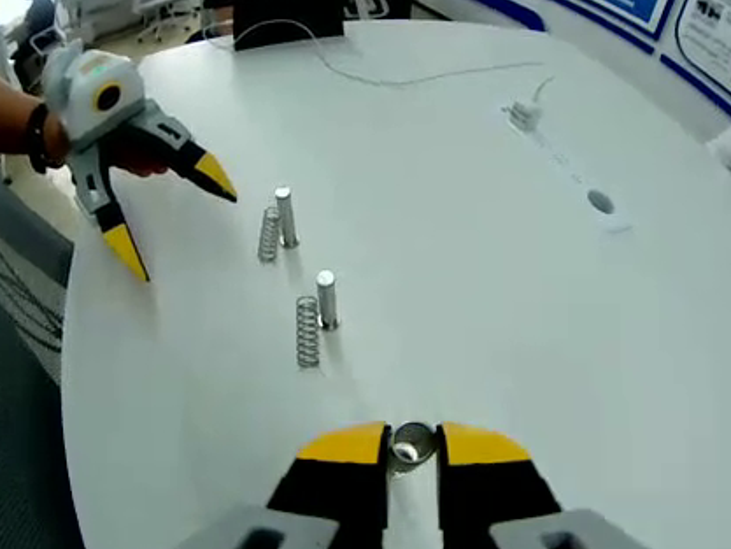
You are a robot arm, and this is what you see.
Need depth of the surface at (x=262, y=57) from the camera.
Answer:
57.7 cm
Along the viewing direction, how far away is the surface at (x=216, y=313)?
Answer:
27.6 cm
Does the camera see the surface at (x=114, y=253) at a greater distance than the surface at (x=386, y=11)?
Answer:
No
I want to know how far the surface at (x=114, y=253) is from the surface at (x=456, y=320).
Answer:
32.5 cm
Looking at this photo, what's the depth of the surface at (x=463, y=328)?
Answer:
27.8 cm
